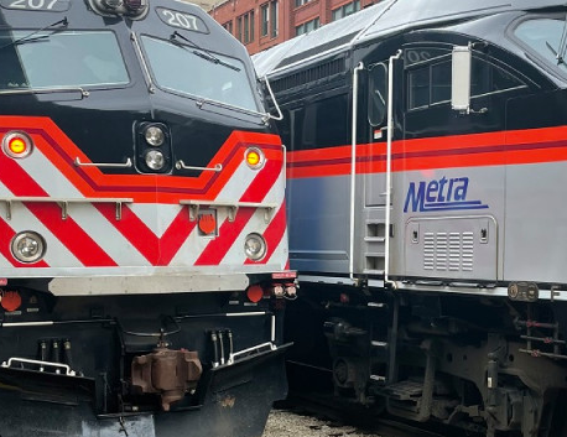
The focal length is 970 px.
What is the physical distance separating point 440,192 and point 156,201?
7.10ft

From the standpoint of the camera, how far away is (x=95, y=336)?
7240 millimetres

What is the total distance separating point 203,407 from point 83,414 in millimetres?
919

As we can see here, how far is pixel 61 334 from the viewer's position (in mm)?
7118

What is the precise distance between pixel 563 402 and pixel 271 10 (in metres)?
46.9

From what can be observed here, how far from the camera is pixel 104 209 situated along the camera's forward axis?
7.20m

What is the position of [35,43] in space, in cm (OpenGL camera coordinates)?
(-183, 129, -749)

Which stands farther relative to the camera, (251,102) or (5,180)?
(251,102)

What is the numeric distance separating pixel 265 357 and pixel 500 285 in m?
2.09

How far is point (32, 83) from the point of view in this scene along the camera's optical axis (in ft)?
23.9

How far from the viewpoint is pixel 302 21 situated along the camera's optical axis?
1941 inches

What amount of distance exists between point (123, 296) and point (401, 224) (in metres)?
2.32

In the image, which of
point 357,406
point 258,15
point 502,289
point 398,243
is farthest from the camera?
point 258,15

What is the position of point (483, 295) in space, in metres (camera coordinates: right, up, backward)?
(1.45, -0.56, -6.89)

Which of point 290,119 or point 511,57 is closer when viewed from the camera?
point 511,57

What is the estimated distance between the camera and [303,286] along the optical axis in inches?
378

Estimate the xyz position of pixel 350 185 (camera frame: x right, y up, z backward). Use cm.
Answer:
(61, 30, -869)

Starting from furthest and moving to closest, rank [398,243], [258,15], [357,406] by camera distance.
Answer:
[258,15], [357,406], [398,243]

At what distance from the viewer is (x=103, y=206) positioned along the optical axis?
720 cm

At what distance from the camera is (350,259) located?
8.61m

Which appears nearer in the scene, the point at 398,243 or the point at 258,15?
the point at 398,243

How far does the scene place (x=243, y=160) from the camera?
7.78m

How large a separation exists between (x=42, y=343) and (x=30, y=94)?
5.83 feet
